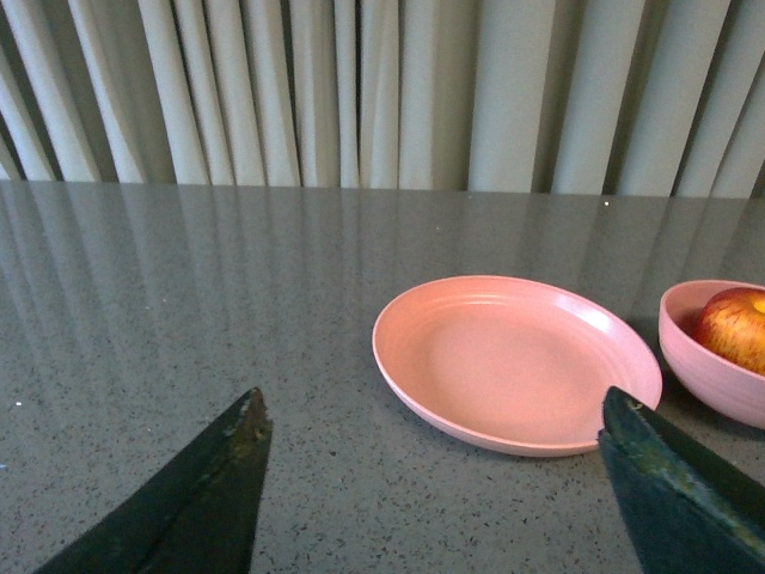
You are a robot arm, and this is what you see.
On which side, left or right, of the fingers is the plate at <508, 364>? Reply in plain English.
Confirmed: right.
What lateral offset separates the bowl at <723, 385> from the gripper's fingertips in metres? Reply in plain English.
Close to 0.192 m right.
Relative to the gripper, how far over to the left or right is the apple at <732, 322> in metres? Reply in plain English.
0.224 m right, roughly.
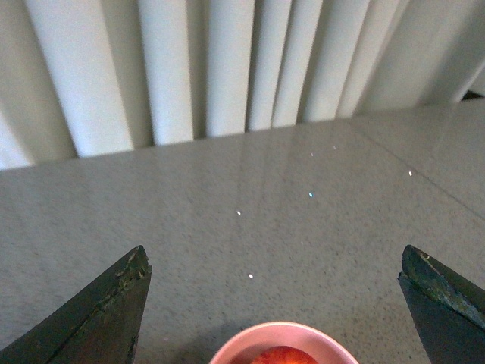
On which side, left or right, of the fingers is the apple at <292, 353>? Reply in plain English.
Confirmed: right.
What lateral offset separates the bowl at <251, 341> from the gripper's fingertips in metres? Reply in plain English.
Close to 0.001 m left.
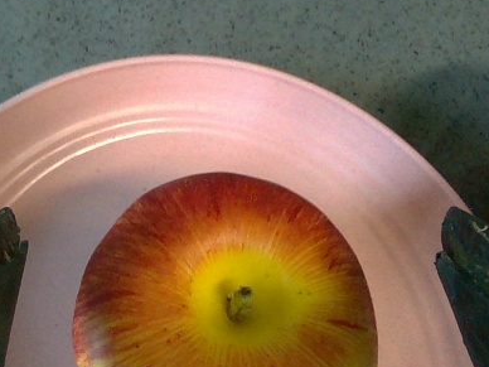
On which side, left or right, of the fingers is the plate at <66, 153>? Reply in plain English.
Confirmed: left.
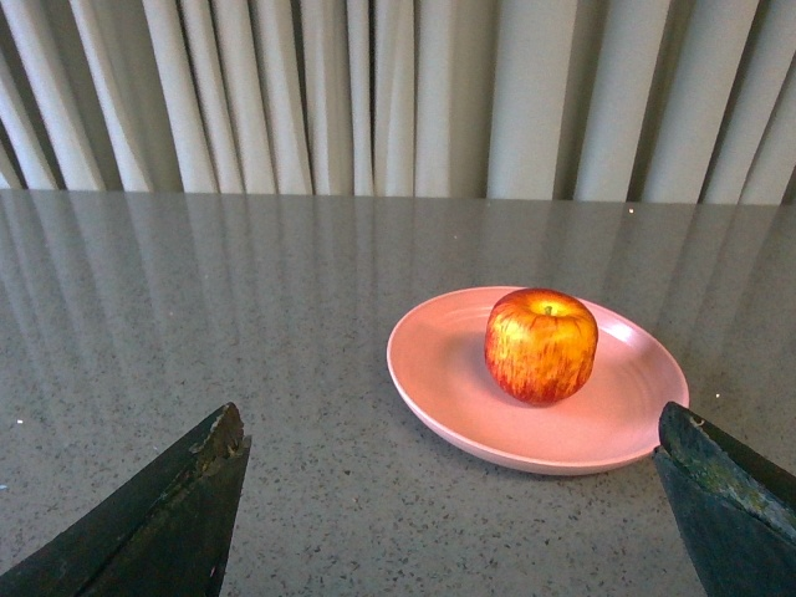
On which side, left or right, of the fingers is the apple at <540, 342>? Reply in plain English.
Confirmed: right.
